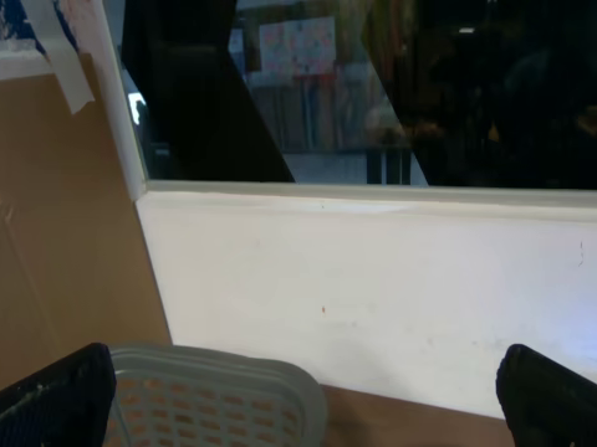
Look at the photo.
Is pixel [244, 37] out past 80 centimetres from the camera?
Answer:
no
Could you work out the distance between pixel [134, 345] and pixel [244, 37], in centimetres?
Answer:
Best guess: 46.1 centimetres.
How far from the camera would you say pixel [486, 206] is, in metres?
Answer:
Roughly 0.543 metres from the viewpoint.
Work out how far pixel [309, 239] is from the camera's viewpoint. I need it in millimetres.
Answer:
650 millimetres, roughly.
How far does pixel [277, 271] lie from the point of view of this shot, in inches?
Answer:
That's 27.4 inches.
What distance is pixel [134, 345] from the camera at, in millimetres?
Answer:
About 465 millimetres from the camera.
